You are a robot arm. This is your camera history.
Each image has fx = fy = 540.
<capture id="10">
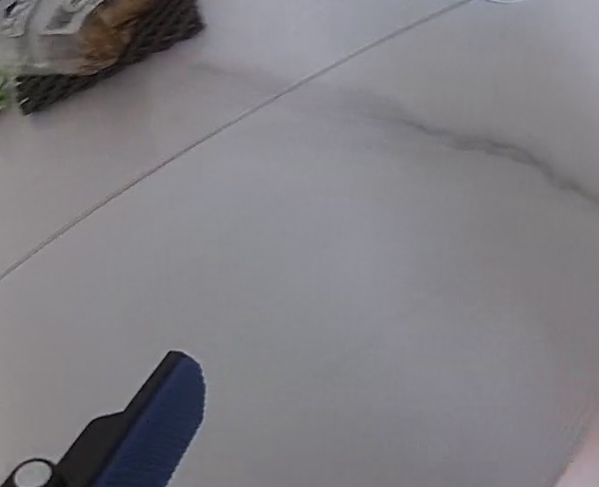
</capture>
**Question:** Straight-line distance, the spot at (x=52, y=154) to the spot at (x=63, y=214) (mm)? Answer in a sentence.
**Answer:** distance from the spot at (x=52, y=154) to the spot at (x=63, y=214) is roughly 40 mm

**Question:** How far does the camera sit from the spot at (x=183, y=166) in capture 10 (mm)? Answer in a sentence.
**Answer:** In camera coordinates, the spot at (x=183, y=166) in capture 10 has a depth of 269 mm.

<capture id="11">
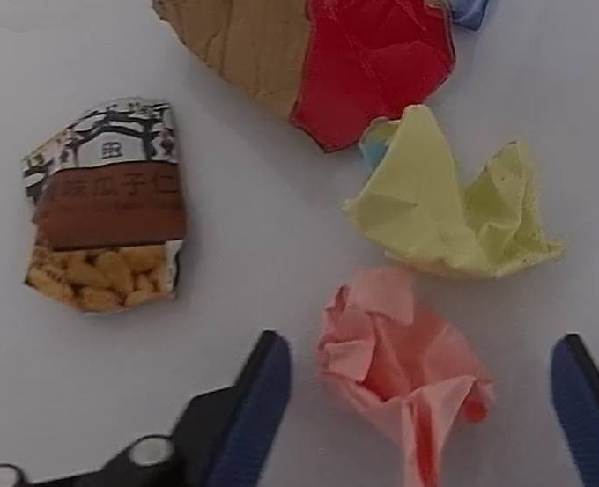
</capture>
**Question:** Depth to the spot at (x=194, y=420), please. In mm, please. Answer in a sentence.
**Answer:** The image puts the spot at (x=194, y=420) at a depth of 90 mm.

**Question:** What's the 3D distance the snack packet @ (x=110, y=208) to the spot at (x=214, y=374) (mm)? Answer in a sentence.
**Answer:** The segment joining the snack packet @ (x=110, y=208) and the spot at (x=214, y=374) has a length of 50 mm.

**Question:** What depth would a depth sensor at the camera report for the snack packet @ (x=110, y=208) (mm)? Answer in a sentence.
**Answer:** The range from the camera to the snack packet @ (x=110, y=208) is 136 mm.

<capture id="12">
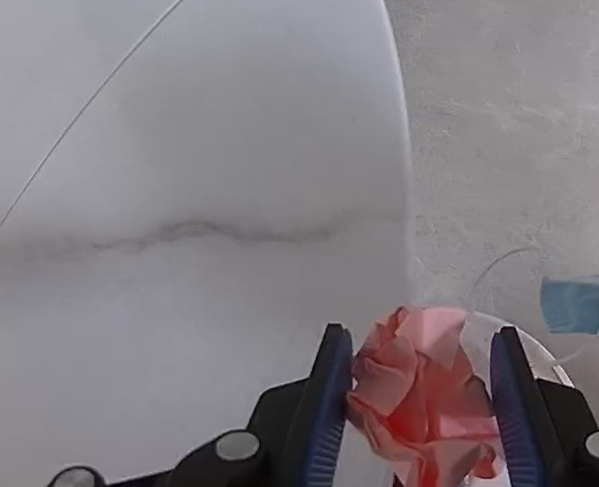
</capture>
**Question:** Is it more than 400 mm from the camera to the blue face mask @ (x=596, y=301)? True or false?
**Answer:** false

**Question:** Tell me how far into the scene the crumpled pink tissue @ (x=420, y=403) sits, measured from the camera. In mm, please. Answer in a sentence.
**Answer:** The image puts the crumpled pink tissue @ (x=420, y=403) at a depth of 107 mm.

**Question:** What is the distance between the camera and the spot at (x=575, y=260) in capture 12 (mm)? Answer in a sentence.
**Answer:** Measured from the camera, the spot at (x=575, y=260) in capture 12 is 992 mm away.

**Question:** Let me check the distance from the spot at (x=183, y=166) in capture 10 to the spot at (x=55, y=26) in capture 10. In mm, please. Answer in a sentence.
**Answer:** The straight-line distance between the spot at (x=183, y=166) in capture 10 and the spot at (x=55, y=26) in capture 10 is 105 mm.

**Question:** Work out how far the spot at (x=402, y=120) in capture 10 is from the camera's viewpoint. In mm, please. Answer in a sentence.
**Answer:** The spot at (x=402, y=120) in capture 10 is at a depth of 264 mm.

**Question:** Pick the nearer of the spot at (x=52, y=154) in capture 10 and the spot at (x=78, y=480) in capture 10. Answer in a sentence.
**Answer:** Depth-wise, of the spot at (x=52, y=154) in capture 10 and the spot at (x=78, y=480) in capture 10, the nearer is the spot at (x=78, y=480) in capture 10.

